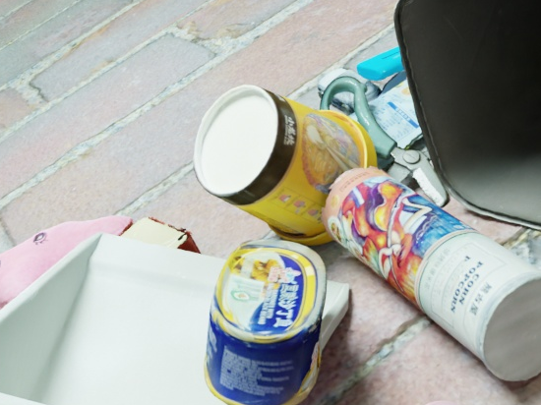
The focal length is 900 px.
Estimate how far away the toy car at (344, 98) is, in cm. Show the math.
Edge pixels: (330, 109), (370, 80)
Actual span ≈ 5.1 cm
Span in the image = sqrt((370 - 330)^2 + (109 - 80)^2) = 49 px
Distance from the camera = focal length * actual span / span in the image = 900 * 5.1 / 49 = 93.7 cm
